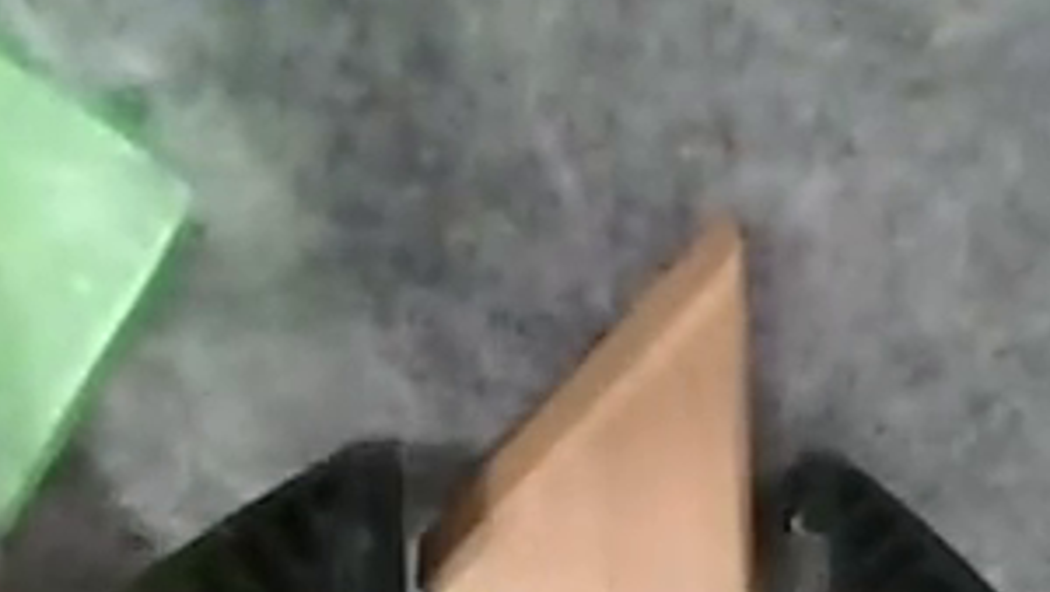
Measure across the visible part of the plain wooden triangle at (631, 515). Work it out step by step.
Actual span ≈ 2.3 cm
Edges: (444, 522), (752, 512)
Span in pixels = √((752 - 444)² + (522 - 512)²) = 308 px
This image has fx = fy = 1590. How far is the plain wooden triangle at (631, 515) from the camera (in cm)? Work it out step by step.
Distance = focal length × actual span / span in pixels = 1590 × 2.3 / 308 = 11.9 cm
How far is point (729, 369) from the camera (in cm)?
10.8
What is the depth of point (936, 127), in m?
0.107
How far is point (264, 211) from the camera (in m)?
0.111
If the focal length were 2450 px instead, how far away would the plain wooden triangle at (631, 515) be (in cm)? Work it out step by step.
Distance = focal length × actual span / span in pixels = 2450 × 2.3 / 308 = 18.3 cm
